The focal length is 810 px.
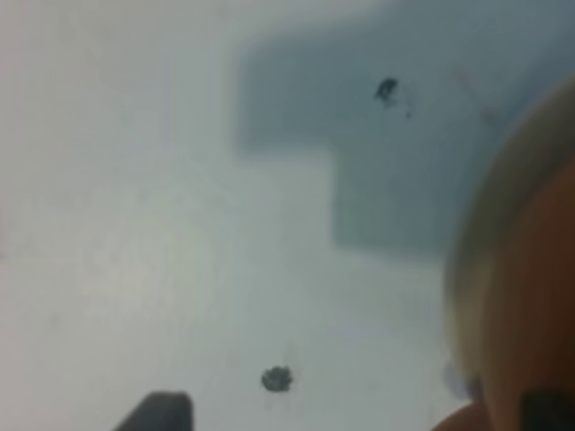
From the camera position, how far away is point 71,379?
0.636ft

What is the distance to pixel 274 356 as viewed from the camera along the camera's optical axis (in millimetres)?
186

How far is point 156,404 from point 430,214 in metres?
0.082

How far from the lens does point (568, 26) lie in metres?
0.159

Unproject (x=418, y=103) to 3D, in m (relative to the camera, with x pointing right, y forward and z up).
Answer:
(0.027, 0.167, 0.023)

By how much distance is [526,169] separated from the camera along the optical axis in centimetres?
16.7

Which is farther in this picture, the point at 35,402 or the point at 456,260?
the point at 35,402

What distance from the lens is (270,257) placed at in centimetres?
18.0

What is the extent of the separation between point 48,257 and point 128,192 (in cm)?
2.4

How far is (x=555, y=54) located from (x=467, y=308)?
0.057 meters

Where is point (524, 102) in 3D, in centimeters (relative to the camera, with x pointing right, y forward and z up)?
(4.8, 16.4, 2.3)

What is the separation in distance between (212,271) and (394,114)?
5.3 centimetres

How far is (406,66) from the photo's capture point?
0.165 meters

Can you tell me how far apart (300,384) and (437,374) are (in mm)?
31

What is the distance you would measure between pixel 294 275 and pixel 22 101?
0.225 ft

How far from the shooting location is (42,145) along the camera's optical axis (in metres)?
0.179

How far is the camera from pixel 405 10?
0.162m

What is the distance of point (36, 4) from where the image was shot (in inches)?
6.74

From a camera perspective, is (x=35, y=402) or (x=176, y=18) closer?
(x=176, y=18)

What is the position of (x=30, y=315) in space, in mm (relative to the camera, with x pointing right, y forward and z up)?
(-59, 191, -23)
